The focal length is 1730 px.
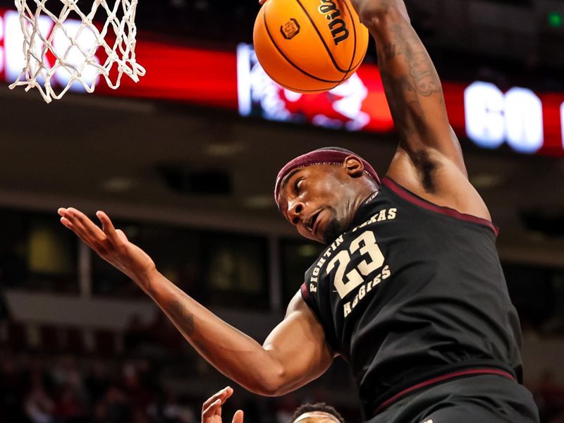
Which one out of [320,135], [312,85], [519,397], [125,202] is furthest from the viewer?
[125,202]

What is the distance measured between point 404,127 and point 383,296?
0.52 m

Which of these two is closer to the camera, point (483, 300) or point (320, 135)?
point (483, 300)

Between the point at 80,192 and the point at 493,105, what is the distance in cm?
688

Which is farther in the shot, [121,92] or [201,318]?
[121,92]

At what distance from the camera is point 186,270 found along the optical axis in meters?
23.5

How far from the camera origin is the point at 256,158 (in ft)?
69.5

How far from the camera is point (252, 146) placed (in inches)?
806

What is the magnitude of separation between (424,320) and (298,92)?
5.32 feet

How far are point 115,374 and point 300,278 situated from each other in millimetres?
6365

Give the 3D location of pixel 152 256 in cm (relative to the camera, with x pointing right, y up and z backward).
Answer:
(-177, -61, -2369)

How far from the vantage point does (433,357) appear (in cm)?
422

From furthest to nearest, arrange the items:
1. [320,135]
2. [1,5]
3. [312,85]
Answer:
[320,135], [1,5], [312,85]

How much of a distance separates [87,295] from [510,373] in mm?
18414

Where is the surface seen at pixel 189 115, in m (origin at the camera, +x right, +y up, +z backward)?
(-0.99, 1.02, -18.44)

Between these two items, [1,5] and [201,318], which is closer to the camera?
[201,318]

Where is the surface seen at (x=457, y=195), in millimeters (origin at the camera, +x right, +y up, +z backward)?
(464, 42, -4581)

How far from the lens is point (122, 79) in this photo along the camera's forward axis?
50.7 ft

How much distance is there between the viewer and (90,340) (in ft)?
67.7

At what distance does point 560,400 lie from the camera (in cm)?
2279

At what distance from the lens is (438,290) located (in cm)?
432

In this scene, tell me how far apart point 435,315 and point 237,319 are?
19071mm

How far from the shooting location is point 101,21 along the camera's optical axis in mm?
15368
